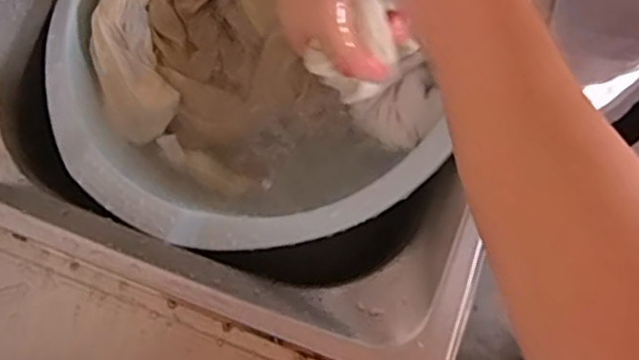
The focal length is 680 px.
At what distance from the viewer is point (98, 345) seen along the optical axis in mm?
430

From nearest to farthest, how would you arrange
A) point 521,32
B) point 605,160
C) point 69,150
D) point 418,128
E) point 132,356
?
point 605,160 < point 521,32 < point 132,356 < point 69,150 < point 418,128

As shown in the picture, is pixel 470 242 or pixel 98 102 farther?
pixel 98 102

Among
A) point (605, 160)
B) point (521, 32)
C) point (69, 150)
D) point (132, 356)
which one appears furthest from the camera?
point (69, 150)

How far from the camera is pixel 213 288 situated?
440mm

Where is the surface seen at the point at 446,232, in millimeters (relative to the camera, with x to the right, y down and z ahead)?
(82, 33, 458)

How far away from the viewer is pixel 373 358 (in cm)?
43.7

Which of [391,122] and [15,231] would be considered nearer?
[15,231]

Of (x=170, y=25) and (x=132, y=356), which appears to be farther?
(x=170, y=25)

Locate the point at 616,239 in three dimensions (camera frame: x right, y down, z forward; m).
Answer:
(0.099, 0.019, 0.241)

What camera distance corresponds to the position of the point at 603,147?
26.8 centimetres

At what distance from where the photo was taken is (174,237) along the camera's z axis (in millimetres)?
487

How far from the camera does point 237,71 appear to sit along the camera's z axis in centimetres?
57.1

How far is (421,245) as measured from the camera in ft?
1.525

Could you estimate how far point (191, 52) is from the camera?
0.574m

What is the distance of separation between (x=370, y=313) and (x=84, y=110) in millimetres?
260

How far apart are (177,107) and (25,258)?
17.9 cm

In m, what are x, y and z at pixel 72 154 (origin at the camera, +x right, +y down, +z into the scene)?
(-0.184, -0.019, 0.494)

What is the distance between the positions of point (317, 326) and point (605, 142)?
231 mm

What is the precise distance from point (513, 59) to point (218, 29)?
0.329 metres

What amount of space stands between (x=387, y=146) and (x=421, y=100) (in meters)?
0.047

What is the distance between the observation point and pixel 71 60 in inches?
20.56

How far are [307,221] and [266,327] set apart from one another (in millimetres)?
79
